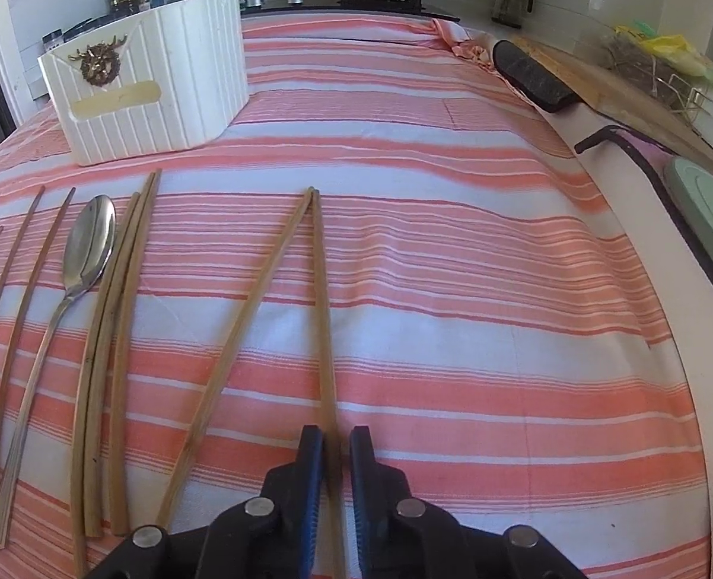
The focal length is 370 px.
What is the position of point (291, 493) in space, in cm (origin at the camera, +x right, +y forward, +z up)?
(-1.5, 7.6, -4.8)

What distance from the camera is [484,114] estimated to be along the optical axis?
301 mm

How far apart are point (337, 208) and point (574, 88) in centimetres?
25.8

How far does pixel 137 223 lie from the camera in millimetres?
192

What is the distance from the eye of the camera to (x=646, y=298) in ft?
0.533

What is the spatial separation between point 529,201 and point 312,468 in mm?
208

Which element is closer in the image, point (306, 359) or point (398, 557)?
point (398, 557)

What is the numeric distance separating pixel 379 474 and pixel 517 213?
18.2 cm

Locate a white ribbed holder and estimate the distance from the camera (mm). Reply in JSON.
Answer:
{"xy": [152, 89], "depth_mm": 211}

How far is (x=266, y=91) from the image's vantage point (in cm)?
33.4

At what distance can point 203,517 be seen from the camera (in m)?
0.098

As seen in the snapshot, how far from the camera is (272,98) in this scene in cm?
31.8

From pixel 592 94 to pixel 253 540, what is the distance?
35.2 centimetres

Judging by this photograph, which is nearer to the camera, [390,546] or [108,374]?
[390,546]

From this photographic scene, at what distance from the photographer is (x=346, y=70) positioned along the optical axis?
0.386 meters

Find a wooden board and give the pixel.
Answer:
[633,102]

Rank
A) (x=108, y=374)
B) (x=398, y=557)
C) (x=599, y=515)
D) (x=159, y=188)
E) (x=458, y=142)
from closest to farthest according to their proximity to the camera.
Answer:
1. (x=398, y=557)
2. (x=599, y=515)
3. (x=108, y=374)
4. (x=159, y=188)
5. (x=458, y=142)

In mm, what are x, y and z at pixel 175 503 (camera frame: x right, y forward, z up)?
(-63, 99, -73)

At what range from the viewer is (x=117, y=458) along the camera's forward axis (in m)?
0.106

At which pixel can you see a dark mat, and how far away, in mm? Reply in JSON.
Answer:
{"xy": [531, 78], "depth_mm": 327}
